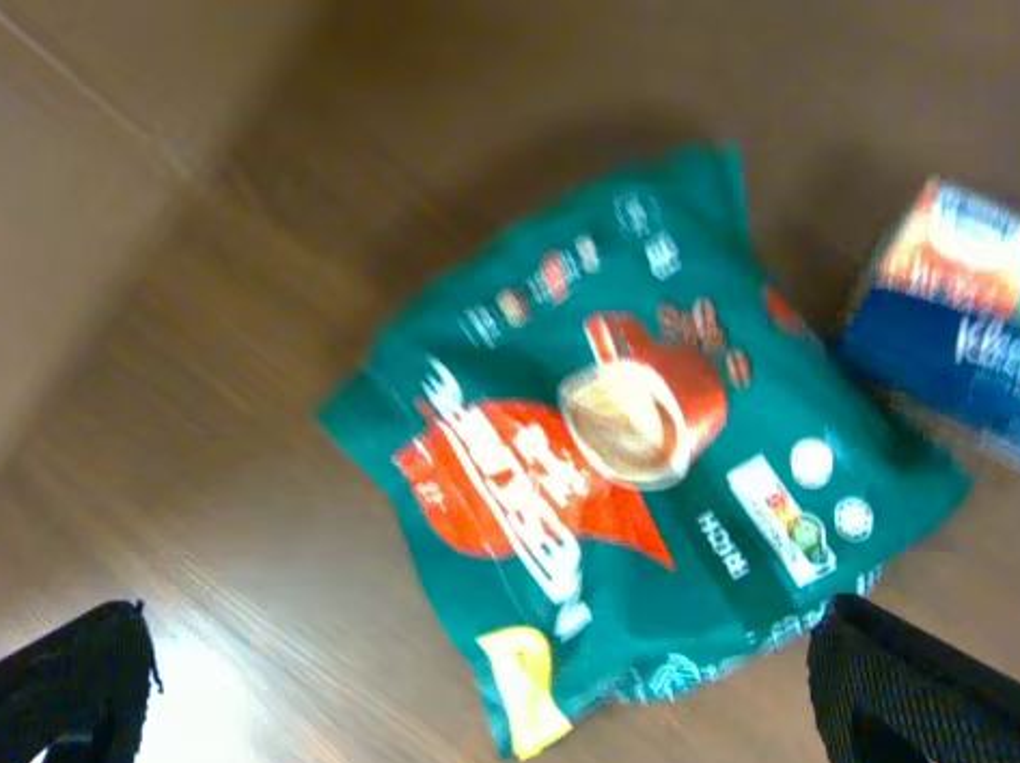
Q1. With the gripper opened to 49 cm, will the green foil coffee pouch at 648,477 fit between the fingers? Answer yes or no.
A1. Yes

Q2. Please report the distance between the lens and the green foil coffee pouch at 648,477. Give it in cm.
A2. 28.1

